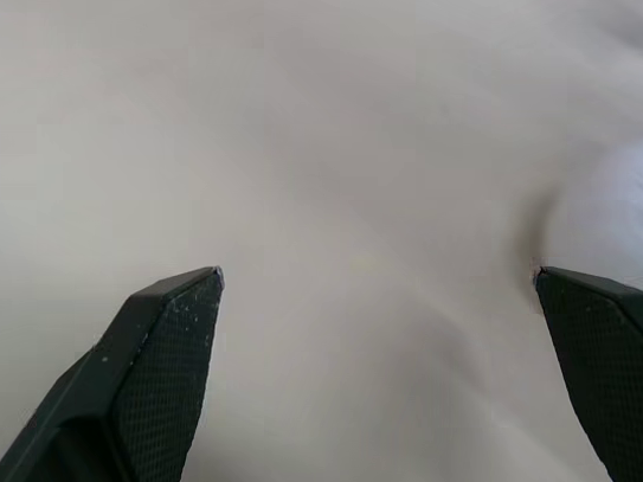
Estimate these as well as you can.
Let me know the depth of the surface at (642, 384).

63 mm.

Let me know the depth of the surface at (162, 346).

70 mm.

Let me know the depth of the surface at (110, 355).

65 mm.

Let me know the depth of the surface at (615, 327).

70 mm.

Let me know the depth of the surface at (596, 314).

75 mm.

